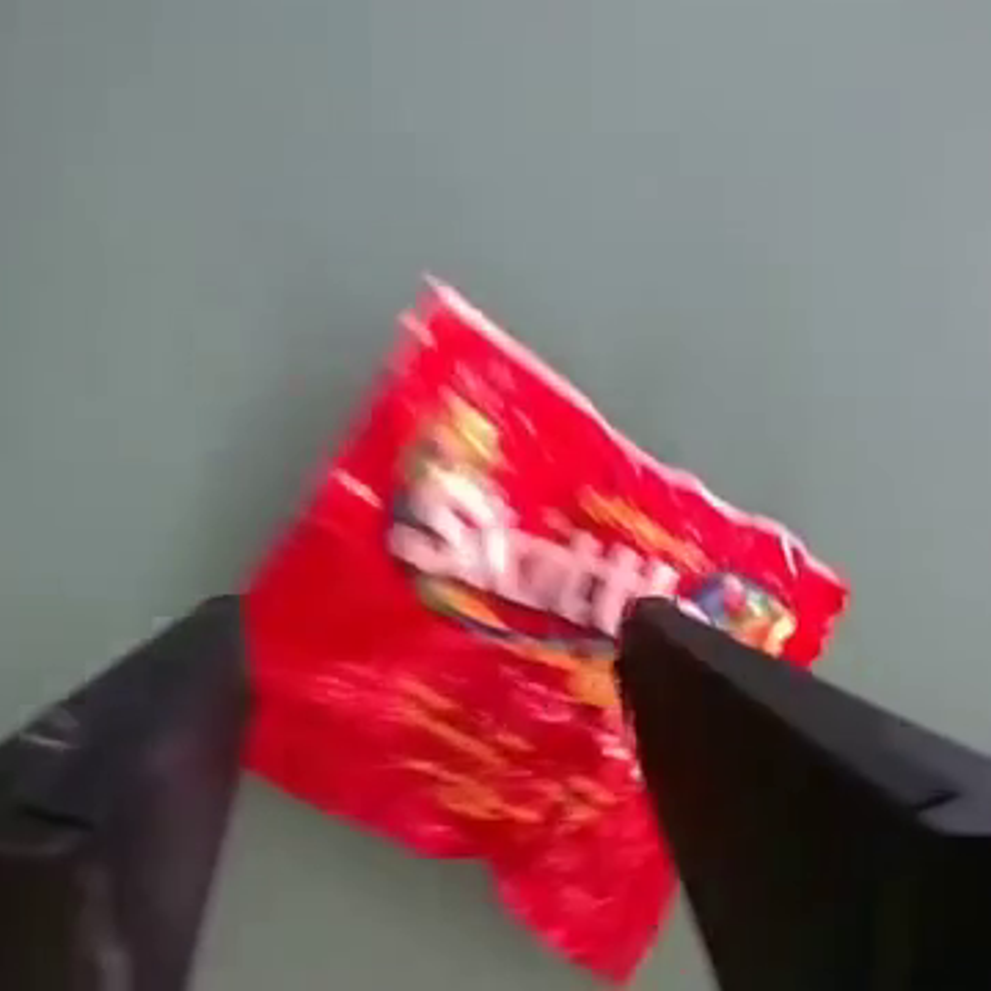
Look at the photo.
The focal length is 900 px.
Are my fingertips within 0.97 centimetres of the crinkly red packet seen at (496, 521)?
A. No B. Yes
A
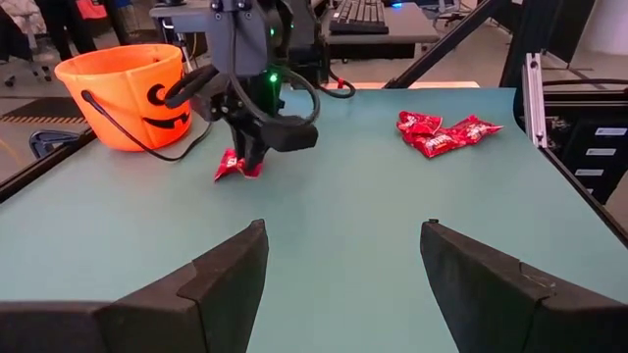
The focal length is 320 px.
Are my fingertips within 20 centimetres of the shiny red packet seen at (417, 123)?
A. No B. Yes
A
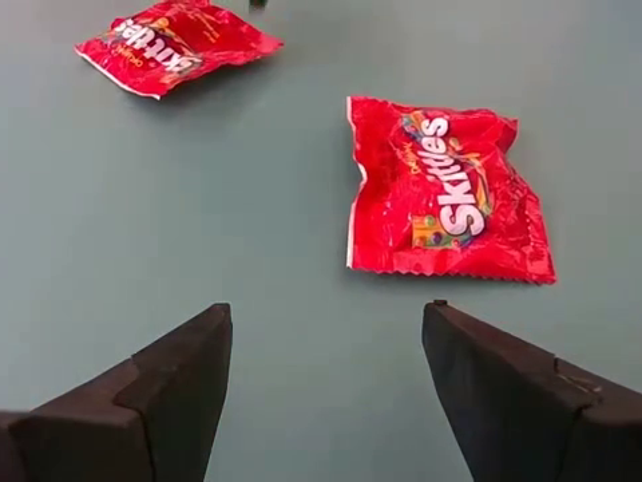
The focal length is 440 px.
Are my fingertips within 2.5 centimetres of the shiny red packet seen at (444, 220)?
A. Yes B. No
B
